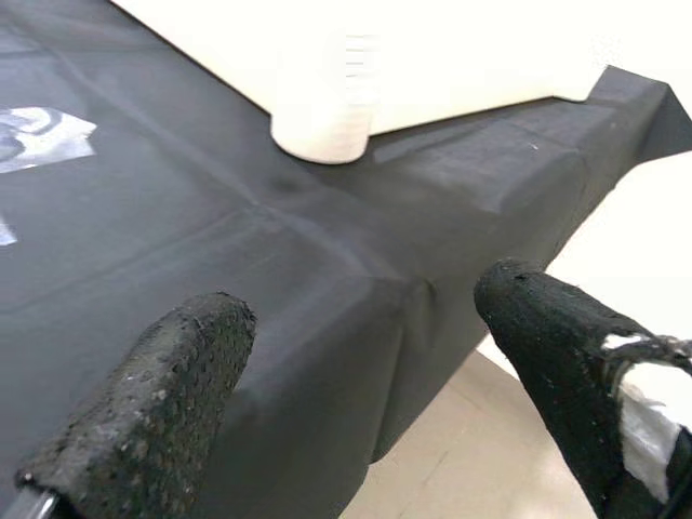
**Distance from camera: which is greater, the point at (296, 249) or the point at (615, 413)?**
point at (296, 249)

**How far into the scene is the point at (13, 233), counting from the camera? I need it in centimeters. Number only.**
15.9

**how far the point at (13, 233) from the point at (122, 461)
I need it in centimeters. Number only.**
14.8

**Find the distance between the point at (615, 413) and the point at (398, 319). I need it in centimeters. Number only.**
11.6

**So how far away from us is the point at (398, 319) in this picture? I need it in centimeters. Number only.**
17.6

**I want to know how far the point at (122, 461) is from the camera. I need it in centimeters. Number only.**
5.2

**Does the point at (117, 275) or the point at (265, 209) sit farther from the camera?**
point at (265, 209)

